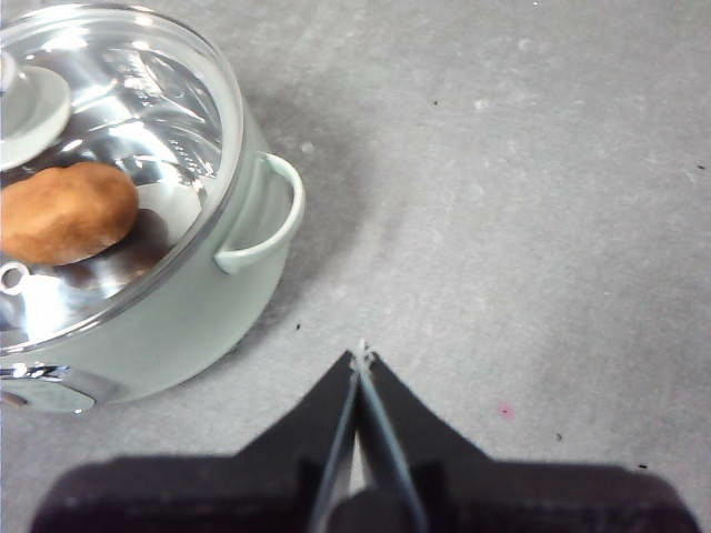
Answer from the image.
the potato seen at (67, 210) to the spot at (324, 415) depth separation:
0.221 m
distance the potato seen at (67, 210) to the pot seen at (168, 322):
0.107 m
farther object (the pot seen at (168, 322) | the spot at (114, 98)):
the spot at (114, 98)
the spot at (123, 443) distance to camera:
0.353 m
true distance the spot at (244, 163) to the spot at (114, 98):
0.150 m
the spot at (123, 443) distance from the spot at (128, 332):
0.135 m
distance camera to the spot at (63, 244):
0.320 m
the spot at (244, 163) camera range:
0.279 m
